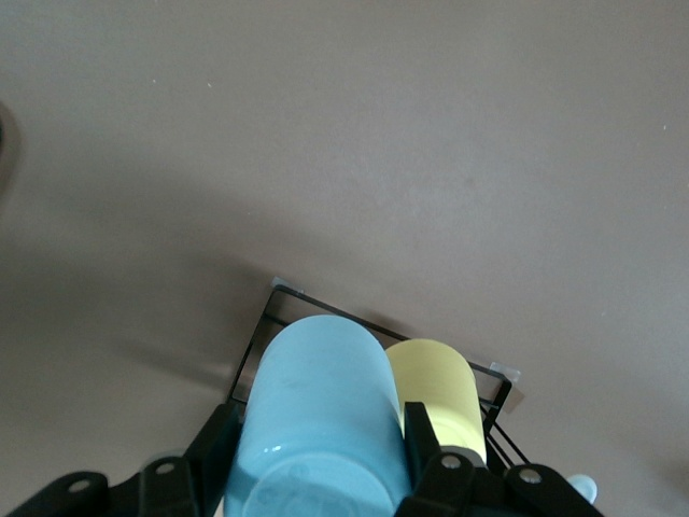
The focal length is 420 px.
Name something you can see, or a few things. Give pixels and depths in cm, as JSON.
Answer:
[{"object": "light blue cup", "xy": [321, 414], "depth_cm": 12.1}, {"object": "rack", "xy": [264, 324], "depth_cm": 35.2}, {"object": "yellow tumbler", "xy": [436, 393], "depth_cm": 23.3}]

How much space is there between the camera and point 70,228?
324 millimetres

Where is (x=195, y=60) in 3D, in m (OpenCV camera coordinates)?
(-0.115, -0.152, 0.311)

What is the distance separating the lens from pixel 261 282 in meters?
0.346

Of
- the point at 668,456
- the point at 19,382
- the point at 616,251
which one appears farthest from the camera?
the point at 668,456

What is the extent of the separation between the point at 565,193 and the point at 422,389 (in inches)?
9.20

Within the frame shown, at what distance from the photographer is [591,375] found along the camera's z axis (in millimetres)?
396

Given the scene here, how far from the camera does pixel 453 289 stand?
366mm

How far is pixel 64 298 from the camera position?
0.333 meters

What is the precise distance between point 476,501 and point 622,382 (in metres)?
0.385

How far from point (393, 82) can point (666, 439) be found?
17.30 inches

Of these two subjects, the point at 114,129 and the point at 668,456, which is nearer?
the point at 114,129

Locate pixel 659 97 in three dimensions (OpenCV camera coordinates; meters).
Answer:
(0.267, -0.142, 0.354)

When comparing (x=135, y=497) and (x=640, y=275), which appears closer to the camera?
(x=135, y=497)

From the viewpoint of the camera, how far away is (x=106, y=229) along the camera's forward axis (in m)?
0.327

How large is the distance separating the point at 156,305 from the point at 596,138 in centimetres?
39.7

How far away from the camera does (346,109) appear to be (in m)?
0.328

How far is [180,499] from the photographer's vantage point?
0.093 metres
